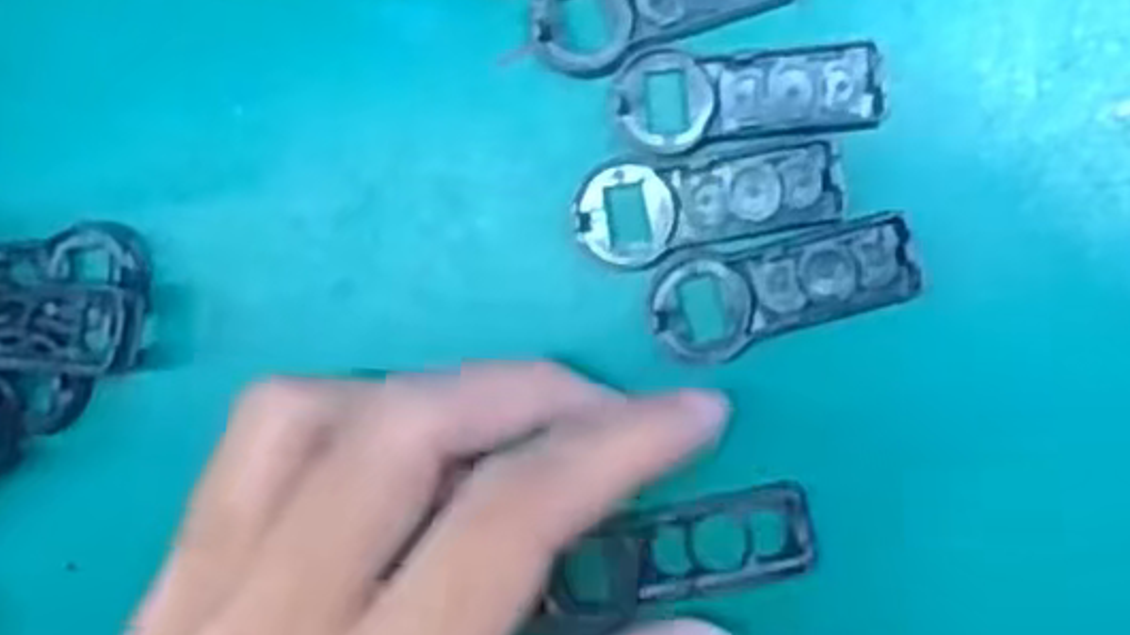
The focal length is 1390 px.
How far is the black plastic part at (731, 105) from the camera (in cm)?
28.2
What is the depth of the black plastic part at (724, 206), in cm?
28.1
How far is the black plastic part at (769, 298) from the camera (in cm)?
27.8
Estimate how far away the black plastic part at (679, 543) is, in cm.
27.6
